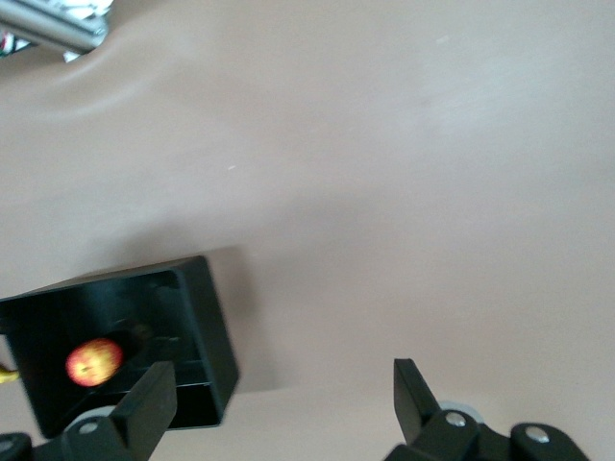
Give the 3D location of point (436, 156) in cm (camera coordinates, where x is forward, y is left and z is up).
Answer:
(49.5, -16.9, 10.1)

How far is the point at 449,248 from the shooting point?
0.517m

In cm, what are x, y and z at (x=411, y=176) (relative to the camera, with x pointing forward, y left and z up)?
(50.6, -13.9, 7.6)

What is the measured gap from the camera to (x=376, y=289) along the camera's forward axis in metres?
0.547

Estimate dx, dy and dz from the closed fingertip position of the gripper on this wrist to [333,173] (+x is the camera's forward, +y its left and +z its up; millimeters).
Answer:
(360, -45, 142)

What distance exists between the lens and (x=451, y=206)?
1.656ft

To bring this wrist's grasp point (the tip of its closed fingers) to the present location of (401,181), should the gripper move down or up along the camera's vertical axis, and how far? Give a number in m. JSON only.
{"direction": "up", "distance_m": 0.128}

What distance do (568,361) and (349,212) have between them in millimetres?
373

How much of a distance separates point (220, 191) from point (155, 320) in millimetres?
233

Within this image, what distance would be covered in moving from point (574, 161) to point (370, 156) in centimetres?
25.6

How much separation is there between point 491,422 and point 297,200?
44.2 centimetres

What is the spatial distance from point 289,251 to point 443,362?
0.283 meters

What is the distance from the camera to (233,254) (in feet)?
1.891

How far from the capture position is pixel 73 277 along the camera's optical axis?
0.635m

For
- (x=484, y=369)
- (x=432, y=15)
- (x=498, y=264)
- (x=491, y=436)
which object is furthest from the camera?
(x=484, y=369)

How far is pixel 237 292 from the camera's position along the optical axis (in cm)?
58.8

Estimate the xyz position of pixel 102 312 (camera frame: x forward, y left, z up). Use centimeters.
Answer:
(60.1, 33.8, -13.1)

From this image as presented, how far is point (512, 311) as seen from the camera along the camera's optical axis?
51.8cm

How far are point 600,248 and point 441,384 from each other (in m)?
0.287

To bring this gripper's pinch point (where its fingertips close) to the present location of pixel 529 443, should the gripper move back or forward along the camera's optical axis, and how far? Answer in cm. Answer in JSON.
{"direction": "back", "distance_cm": 7.2}

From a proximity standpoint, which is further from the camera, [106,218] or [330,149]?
[106,218]

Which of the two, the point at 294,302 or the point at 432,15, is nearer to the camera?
the point at 432,15

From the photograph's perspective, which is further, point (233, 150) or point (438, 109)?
point (233, 150)

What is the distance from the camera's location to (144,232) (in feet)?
1.949

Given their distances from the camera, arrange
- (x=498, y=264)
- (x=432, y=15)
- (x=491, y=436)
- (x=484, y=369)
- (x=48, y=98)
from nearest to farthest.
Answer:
1. (x=491, y=436)
2. (x=432, y=15)
3. (x=498, y=264)
4. (x=484, y=369)
5. (x=48, y=98)

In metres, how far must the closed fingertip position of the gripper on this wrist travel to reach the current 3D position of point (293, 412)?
0.511

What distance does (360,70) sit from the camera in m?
0.490
